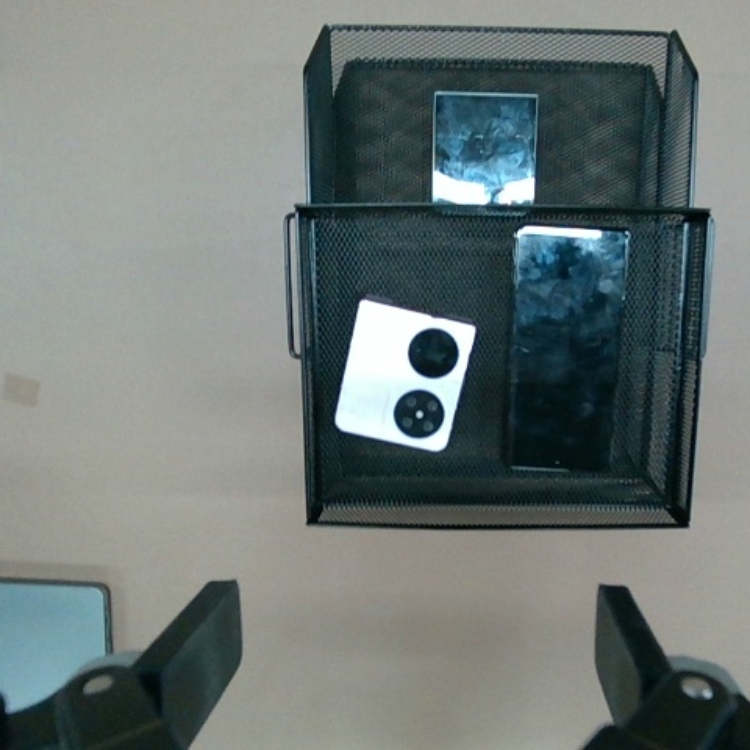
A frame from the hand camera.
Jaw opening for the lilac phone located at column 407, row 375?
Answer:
About 7.4 cm.
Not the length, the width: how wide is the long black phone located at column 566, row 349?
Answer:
Somewhere near 7.0 cm.
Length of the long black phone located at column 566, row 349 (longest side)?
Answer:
Probably 15.7 cm.
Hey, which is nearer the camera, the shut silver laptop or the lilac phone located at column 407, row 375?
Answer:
The lilac phone is closer to the camera.
